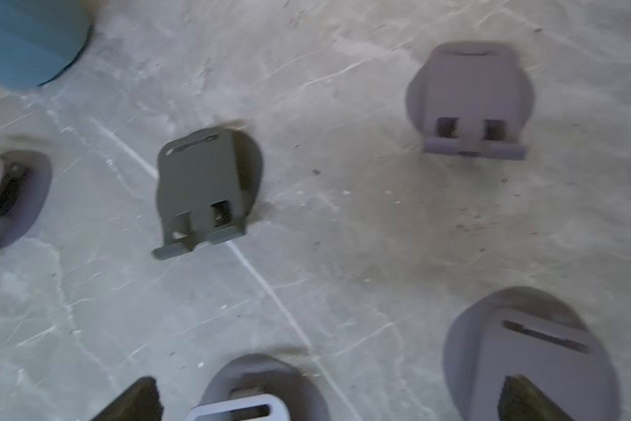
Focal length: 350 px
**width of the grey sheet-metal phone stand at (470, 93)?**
0.09 metres

